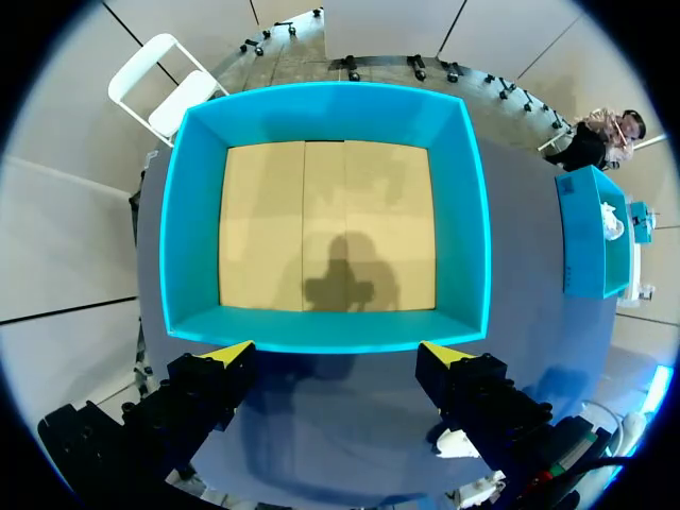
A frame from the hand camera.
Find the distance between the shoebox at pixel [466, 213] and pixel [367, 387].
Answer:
approximately 12.4 in
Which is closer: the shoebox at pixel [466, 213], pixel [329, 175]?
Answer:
the shoebox at pixel [466, 213]
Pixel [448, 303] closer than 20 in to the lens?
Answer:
yes
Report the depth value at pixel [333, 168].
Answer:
approximately 13.3 in
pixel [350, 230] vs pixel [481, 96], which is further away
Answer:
pixel [481, 96]
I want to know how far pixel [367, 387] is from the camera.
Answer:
approximately 13.5 in
